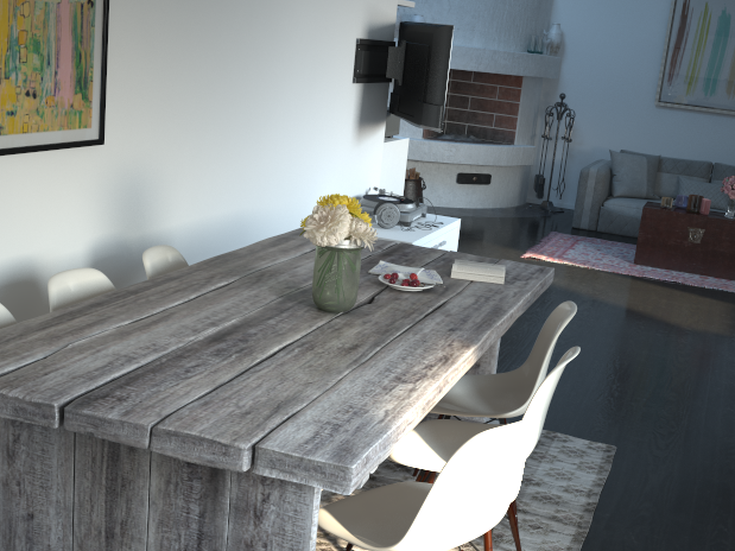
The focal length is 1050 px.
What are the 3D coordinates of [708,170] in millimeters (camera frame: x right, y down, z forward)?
(3396, -1050, 10360)

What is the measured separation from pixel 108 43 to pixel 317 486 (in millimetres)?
2370

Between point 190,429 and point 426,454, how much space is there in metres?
1.13

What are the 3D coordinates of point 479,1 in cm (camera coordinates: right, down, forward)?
(110, -267, 1039)

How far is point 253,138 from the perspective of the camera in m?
5.26

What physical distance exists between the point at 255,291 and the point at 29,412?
3.90ft

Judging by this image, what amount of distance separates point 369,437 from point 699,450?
9.07 ft

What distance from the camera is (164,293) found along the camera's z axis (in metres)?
3.34

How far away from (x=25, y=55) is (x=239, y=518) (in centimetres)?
183

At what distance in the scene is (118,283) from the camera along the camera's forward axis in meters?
4.31

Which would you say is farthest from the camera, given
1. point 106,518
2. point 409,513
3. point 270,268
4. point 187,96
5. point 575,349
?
point 187,96

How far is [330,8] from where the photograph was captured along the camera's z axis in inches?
233

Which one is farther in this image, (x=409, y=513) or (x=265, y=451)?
(x=409, y=513)

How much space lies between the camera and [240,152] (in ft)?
16.9

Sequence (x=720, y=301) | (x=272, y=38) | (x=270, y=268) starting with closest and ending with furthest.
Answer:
(x=270, y=268)
(x=272, y=38)
(x=720, y=301)

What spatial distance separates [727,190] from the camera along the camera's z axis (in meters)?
8.51

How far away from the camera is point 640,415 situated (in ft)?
16.5

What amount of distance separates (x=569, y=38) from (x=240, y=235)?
22.7 feet

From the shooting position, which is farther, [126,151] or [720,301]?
[720,301]

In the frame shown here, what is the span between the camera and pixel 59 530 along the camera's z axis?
2.67 m

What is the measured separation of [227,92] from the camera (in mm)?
4924

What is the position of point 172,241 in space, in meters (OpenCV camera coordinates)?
(-0.85, -0.15, 4.67)
